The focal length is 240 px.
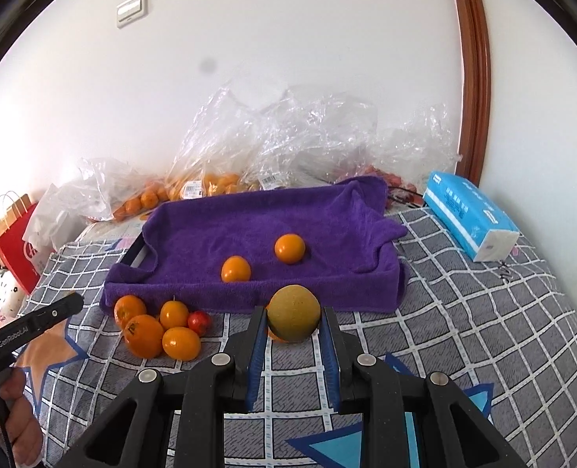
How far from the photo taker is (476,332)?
0.167m

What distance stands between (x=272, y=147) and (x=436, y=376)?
1.344 ft

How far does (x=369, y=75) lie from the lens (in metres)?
0.418

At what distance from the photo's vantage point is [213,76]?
419 millimetres

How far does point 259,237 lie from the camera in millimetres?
328

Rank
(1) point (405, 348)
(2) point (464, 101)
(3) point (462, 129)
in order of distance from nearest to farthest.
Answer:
1. (1) point (405, 348)
2. (2) point (464, 101)
3. (3) point (462, 129)

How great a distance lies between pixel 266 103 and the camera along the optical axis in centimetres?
45.6

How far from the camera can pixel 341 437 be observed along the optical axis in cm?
12.0

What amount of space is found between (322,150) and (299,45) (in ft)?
0.847

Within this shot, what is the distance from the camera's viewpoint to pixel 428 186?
344 millimetres

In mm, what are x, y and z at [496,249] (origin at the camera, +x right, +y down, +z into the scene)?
(274, 13, 231)

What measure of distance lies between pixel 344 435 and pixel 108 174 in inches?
19.79

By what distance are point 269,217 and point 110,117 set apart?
1.683ft

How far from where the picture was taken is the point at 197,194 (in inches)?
17.49

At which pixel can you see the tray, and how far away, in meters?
(249, 224), 0.360 meters

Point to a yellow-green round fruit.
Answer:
(294,313)

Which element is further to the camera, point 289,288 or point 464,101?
point 464,101

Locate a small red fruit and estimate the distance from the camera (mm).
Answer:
(199, 322), 201 mm

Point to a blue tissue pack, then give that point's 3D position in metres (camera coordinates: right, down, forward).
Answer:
(470, 216), at (0.235, -0.027, 0.249)

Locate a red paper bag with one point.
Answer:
(17,244)

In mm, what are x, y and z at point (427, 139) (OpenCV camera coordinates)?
(272, -193, 396)

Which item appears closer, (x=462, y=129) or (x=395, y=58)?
(x=395, y=58)
